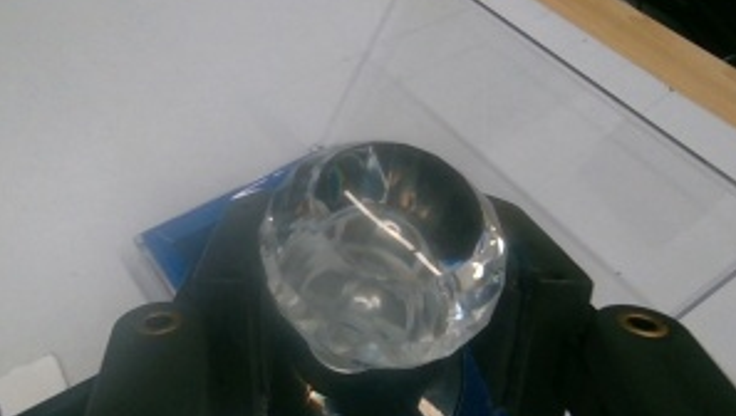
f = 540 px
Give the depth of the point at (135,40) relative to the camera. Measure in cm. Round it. 28 cm.
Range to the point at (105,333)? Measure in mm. 181 mm.
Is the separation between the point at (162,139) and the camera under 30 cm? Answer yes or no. Yes.
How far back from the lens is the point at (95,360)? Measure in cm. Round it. 17 cm.
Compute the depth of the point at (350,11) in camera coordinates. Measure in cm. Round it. 33 cm.
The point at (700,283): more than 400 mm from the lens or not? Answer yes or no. No.
